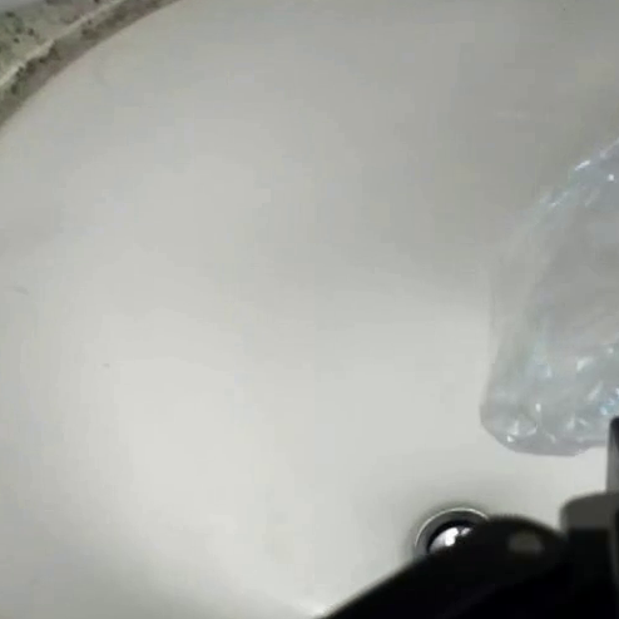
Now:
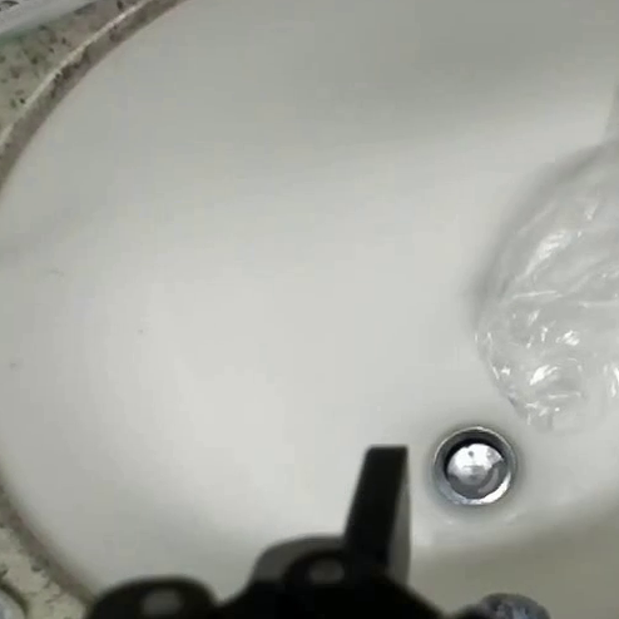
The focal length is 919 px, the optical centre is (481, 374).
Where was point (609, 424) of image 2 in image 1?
hidden
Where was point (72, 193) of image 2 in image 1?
[26, 200]
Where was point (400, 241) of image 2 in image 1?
[385, 287]
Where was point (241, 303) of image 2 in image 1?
[201, 340]
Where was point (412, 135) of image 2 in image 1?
[409, 171]
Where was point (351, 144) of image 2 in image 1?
[340, 175]
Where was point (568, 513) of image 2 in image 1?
hidden
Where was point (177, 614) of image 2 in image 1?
on the gripper
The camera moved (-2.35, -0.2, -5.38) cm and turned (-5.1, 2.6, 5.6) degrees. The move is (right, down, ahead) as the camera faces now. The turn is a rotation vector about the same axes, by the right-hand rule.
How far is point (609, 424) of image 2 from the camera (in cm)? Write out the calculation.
Same point in image 1: hidden, so can't triangulate
Depth ~ 45.1 cm
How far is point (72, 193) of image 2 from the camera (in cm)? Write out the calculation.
Same point in image 1: (26, 200)
Lens distortion: small
With the camera's turn undone = (26, 200) rotated by (5.1, -2.6, -5.6) degrees = (-56, 158)
Parallax in x = -56 - 72 = -128 px
Pixels from centre = -56 - 481 = -537 px
Depth = (focal length * move right - pixels from centre * move ahead) / parallax = (919 * (-2.35) - (-537) * (-5.38)) / (-128) = (-2159.65 - 2889.06) / (-128) = -5048.71 / (-128) = 39.4 cm
